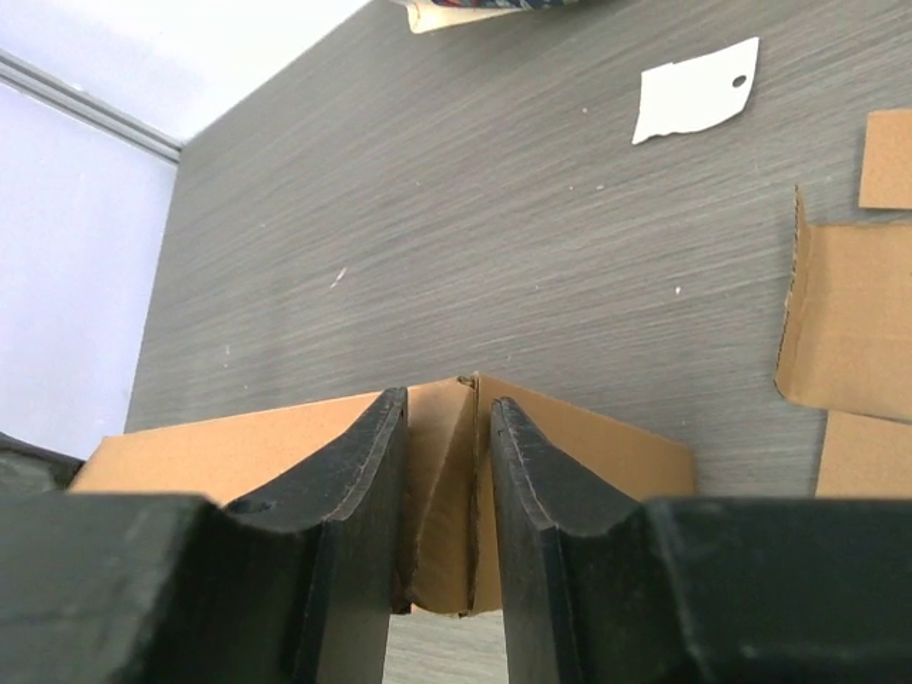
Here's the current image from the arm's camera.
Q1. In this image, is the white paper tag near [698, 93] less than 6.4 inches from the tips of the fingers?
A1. nope

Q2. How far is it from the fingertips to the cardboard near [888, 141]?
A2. around 241 millimeters

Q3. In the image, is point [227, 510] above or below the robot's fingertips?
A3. below

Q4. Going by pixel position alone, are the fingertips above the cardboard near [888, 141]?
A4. nope

